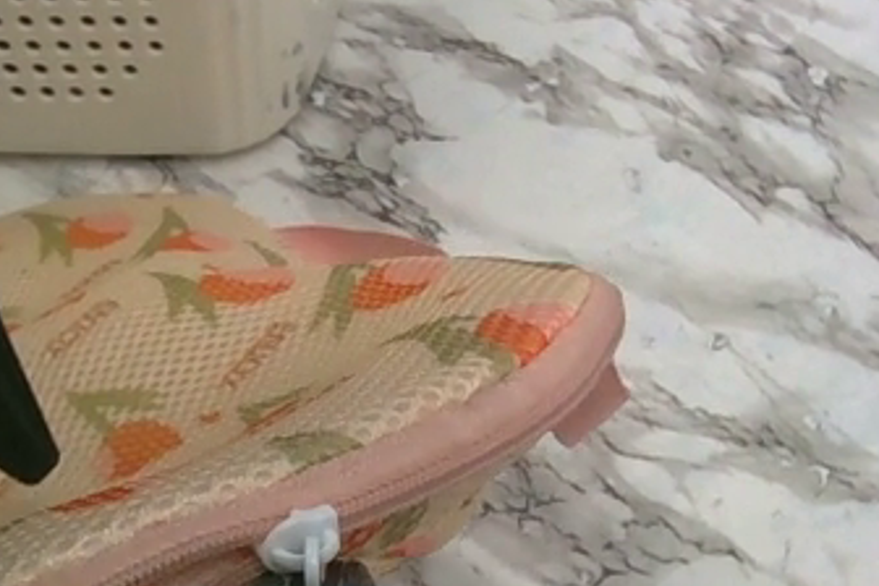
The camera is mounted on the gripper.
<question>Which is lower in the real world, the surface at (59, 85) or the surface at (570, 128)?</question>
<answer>The surface at (570, 128) is lower.</answer>
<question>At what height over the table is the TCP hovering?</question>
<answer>The tips are 17.6 cm up.</answer>
